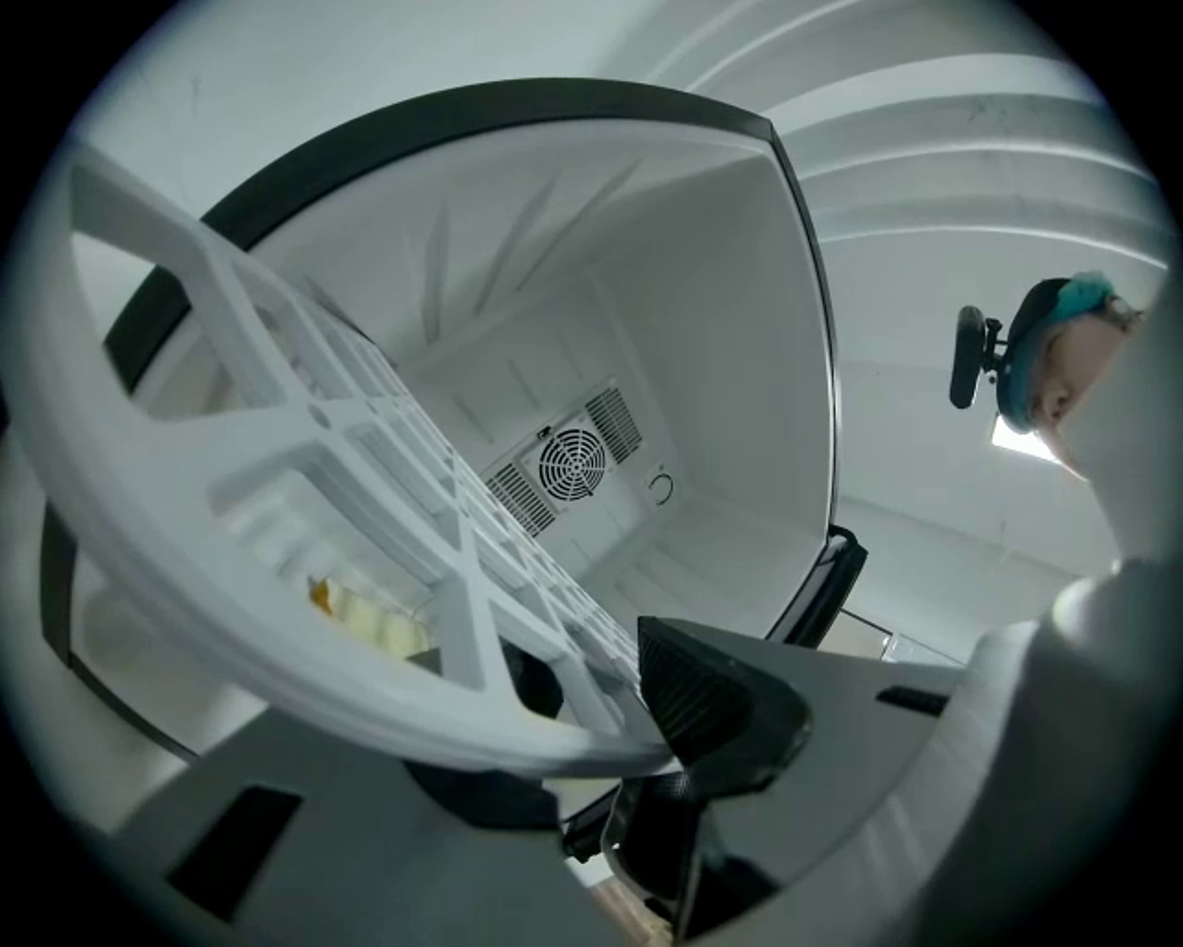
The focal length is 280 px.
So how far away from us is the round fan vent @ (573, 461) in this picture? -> Roughly 30.8 cm.
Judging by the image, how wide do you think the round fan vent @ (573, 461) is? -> I'd say 8.2 cm.
